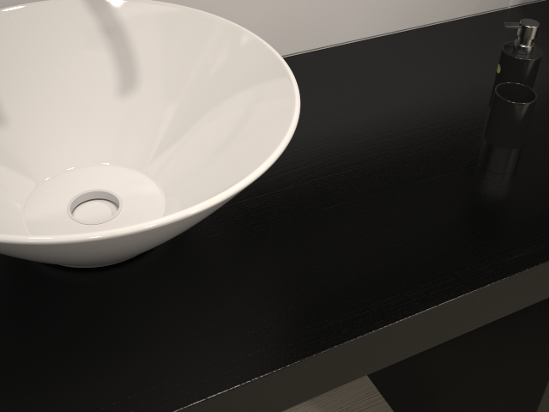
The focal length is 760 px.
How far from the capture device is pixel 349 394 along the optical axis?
192 centimetres

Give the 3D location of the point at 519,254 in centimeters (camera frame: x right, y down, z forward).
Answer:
(34, 7, 108)

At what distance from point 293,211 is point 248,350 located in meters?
0.26

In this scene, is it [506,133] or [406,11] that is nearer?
[506,133]

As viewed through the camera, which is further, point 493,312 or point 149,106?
point 149,106

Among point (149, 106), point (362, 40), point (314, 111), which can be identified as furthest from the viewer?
point (362, 40)

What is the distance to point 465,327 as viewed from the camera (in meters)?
1.07

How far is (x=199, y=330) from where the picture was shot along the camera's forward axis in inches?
37.4

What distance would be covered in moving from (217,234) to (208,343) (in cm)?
19

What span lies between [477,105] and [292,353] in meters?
0.67

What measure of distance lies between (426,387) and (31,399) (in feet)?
3.46

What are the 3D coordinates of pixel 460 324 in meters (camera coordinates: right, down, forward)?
(0.25, 0.16, 1.06)

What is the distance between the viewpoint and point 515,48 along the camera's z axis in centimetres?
120

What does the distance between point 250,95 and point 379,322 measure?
35 cm

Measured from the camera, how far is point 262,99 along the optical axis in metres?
1.03

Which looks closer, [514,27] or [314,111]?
[514,27]

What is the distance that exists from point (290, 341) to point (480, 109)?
65 centimetres

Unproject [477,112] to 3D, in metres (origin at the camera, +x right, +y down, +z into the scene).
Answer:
(0.36, -0.17, 1.36)

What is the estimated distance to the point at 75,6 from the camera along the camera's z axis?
116 cm

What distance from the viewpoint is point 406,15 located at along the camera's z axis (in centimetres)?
157

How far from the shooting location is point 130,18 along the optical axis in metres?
1.16

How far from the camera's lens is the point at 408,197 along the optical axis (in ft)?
3.82

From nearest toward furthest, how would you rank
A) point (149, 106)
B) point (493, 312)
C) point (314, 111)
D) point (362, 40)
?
1. point (493, 312)
2. point (149, 106)
3. point (314, 111)
4. point (362, 40)
